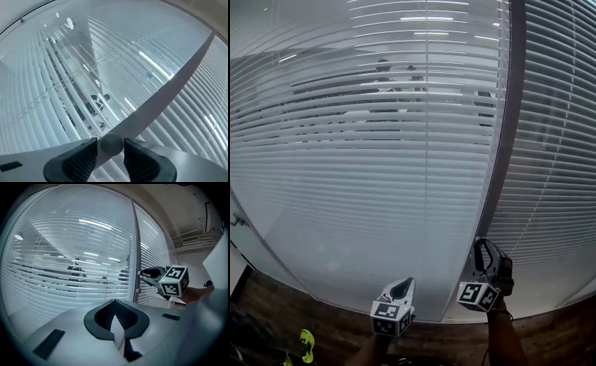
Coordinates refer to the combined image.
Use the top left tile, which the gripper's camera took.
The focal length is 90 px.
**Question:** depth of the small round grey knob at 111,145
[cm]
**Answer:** approximately 10.7 cm

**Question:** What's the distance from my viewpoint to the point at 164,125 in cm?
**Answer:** approximately 15.5 cm

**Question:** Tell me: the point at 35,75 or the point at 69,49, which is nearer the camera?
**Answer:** the point at 35,75

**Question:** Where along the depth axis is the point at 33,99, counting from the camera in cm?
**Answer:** approximately 17.5 cm

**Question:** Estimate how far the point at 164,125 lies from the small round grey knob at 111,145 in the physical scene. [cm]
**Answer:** approximately 11.2 cm

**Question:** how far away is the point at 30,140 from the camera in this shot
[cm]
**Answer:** approximately 13.3 cm

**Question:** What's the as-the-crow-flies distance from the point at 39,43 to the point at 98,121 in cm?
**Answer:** approximately 39.9 cm

